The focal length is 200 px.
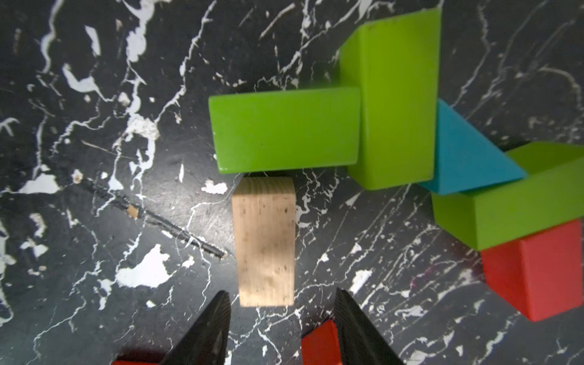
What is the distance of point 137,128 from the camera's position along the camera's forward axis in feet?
0.361

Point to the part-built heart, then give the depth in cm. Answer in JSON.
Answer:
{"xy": [395, 95], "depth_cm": 8.2}

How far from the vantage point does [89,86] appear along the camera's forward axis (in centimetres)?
10.4

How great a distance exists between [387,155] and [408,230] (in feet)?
0.232

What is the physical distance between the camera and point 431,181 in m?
0.097

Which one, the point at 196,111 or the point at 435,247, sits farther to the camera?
the point at 435,247

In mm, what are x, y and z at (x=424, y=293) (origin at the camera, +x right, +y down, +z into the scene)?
(102, 74, 149)

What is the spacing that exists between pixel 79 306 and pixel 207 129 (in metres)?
0.150

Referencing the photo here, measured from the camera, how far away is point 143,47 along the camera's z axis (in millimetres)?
100

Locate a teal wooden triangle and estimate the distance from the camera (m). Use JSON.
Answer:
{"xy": [464, 154], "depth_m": 0.089}

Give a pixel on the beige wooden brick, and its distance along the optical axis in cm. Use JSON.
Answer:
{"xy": [263, 240], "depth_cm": 10.0}

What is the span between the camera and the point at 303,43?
102 millimetres

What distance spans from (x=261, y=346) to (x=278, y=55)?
18.7cm

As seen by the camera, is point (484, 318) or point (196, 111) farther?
point (484, 318)

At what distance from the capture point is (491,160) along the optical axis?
0.090m

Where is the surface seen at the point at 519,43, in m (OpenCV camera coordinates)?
(0.120, -0.067, 0.104)

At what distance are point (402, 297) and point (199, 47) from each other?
196 millimetres

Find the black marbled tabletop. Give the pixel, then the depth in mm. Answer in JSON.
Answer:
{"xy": [95, 221], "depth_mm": 124}

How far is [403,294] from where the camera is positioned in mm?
148

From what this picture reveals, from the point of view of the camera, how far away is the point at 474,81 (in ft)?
0.357

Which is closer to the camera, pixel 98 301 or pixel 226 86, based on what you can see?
pixel 226 86
